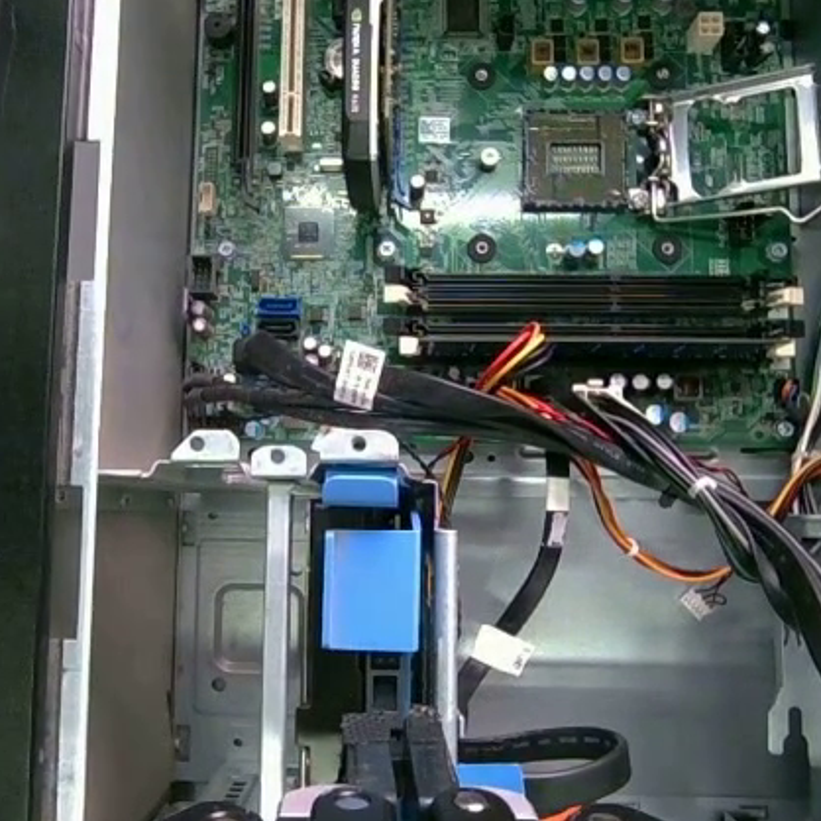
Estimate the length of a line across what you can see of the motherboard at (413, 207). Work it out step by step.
True span ≈ 22.5 cm
Edges: (195, 207), (759, 207)
Apparent span = 759 − 195 = 564 px
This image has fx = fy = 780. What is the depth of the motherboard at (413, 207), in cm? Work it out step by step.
Depth = focal length × true span / apparent span = 780 × 22.5 / 564 = 31.1 cm
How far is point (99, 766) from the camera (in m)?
0.223
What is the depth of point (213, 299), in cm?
31.9
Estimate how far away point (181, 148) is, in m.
0.312
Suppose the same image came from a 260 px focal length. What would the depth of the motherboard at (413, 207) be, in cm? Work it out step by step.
Depth = focal length × true span / apparent span = 260 × 22.5 / 564 = 10.4 cm
